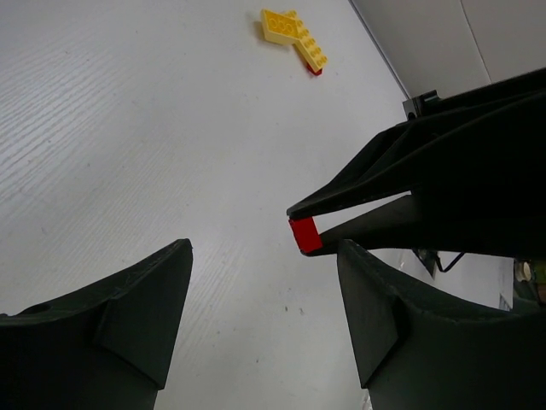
- the yellow lego at 279,26 separation from fingertips (inches): 16.1
